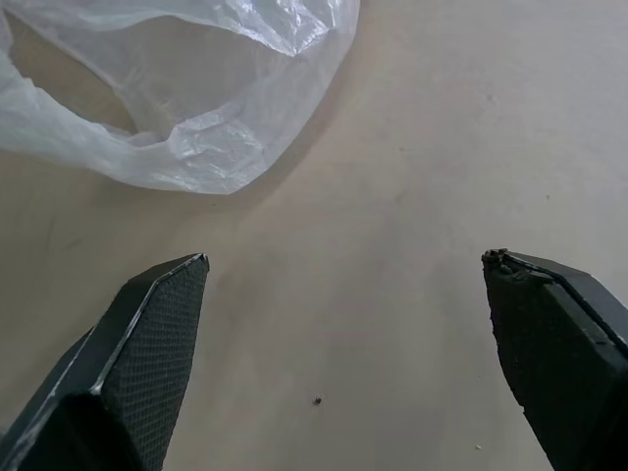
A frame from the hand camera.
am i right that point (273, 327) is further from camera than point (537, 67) No.
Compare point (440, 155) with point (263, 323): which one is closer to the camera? point (263, 323)
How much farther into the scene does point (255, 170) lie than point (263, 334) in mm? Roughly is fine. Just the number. 21
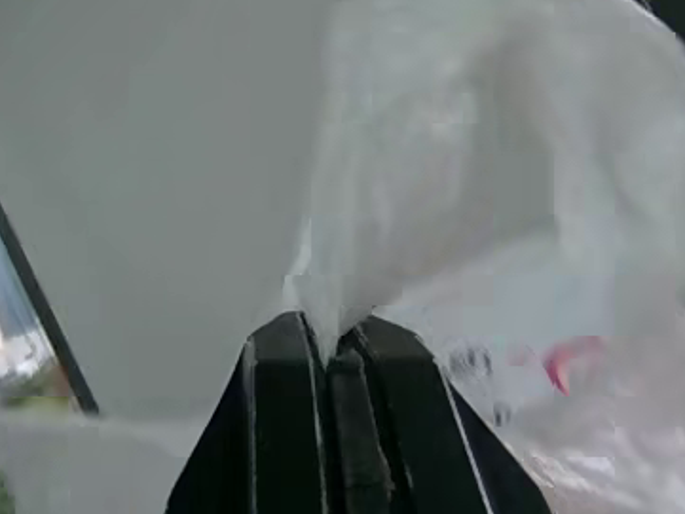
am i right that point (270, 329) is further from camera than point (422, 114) No.
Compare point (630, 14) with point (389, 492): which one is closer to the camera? point (389, 492)
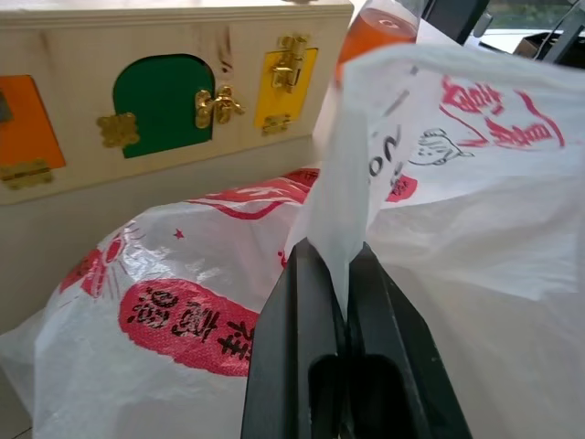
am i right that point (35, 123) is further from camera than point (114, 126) No.
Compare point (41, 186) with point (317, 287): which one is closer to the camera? point (317, 287)
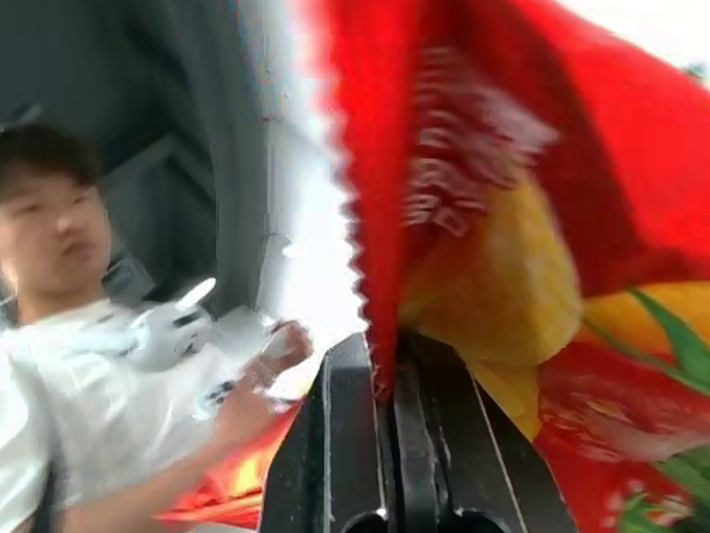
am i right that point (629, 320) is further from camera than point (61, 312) No.
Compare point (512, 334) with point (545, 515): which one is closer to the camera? point (545, 515)
